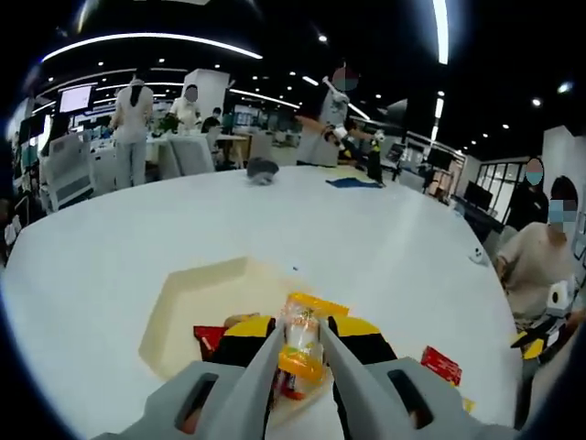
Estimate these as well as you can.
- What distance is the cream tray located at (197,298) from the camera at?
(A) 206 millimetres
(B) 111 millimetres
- (A) 206 millimetres
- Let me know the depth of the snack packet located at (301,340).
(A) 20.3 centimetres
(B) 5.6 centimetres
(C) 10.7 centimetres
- (C) 10.7 centimetres
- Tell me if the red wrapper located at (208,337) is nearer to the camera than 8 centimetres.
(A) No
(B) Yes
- (A) No
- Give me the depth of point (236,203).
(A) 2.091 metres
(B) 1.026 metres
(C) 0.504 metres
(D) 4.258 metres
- (C) 0.504 metres
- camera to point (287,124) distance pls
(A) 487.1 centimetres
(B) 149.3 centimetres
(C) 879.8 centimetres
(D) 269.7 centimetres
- (A) 487.1 centimetres
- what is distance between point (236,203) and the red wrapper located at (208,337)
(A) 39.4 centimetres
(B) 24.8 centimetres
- (A) 39.4 centimetres
